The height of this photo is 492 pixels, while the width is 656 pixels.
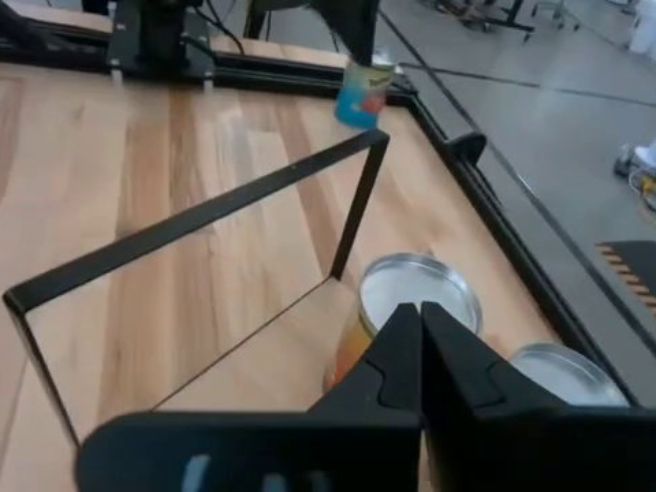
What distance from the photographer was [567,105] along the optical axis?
12.176 feet

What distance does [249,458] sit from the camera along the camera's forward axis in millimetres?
36

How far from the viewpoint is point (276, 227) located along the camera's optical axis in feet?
1.484

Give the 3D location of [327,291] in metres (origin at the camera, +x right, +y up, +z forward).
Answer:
(0.000, -0.035, 0.338)

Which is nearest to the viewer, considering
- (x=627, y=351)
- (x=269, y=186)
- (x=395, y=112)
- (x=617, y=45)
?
(x=269, y=186)

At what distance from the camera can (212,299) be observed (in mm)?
372

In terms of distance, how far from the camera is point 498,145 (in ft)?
9.360

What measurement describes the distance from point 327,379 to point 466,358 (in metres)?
0.217

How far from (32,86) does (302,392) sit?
0.498 meters

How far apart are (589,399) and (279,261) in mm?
283

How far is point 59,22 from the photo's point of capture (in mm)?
643

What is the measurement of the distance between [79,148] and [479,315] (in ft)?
1.441

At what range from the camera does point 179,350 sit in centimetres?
33.3

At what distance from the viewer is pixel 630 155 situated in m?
3.122

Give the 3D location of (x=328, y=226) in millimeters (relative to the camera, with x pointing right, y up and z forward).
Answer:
(2, 21, 470)

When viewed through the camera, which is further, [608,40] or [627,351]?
[608,40]

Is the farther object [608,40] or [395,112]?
[608,40]

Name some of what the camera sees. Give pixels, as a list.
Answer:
- cans [420, 294]
